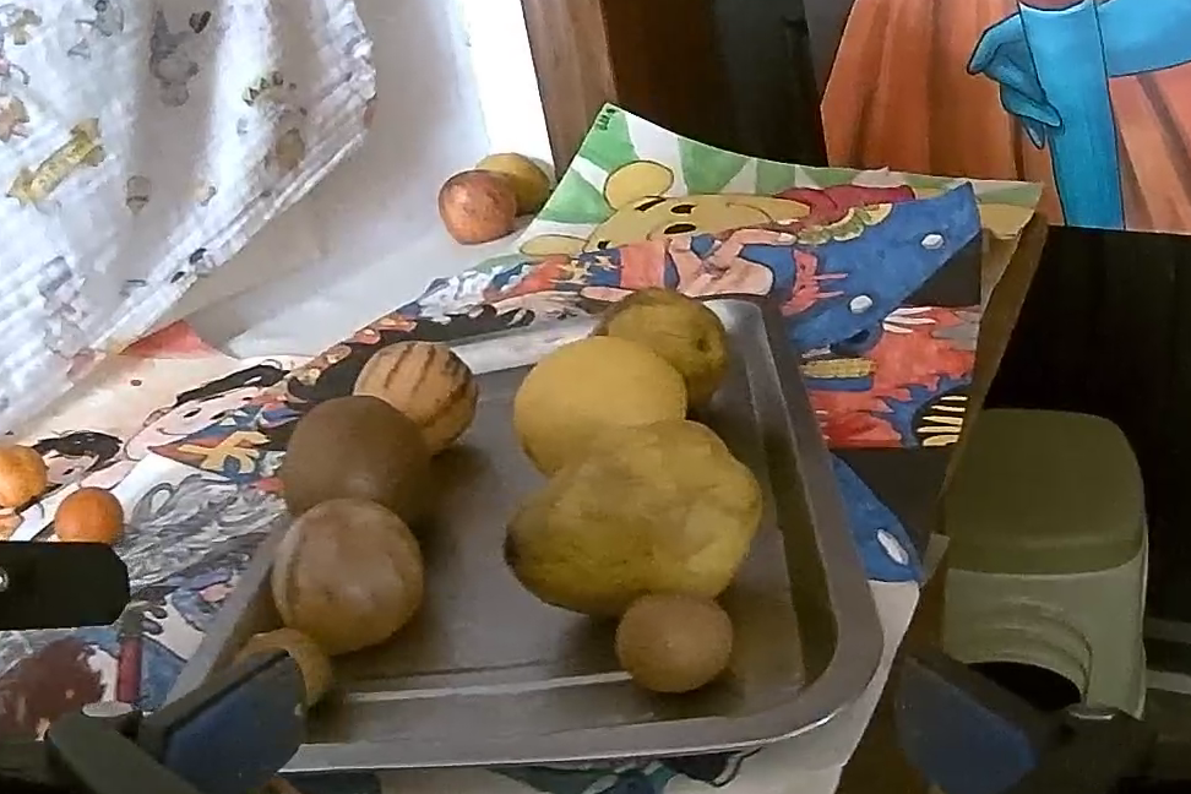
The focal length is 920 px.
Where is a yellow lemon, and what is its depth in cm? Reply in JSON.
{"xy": [599, 390], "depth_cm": 31.8}
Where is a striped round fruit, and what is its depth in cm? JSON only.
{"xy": [348, 574], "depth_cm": 26.7}
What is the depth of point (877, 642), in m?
0.219
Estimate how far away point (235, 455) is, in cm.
42.8
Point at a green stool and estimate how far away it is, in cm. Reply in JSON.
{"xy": [1044, 525], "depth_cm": 68.8}
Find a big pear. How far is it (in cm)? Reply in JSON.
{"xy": [640, 518], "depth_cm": 24.3}
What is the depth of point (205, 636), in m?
0.278
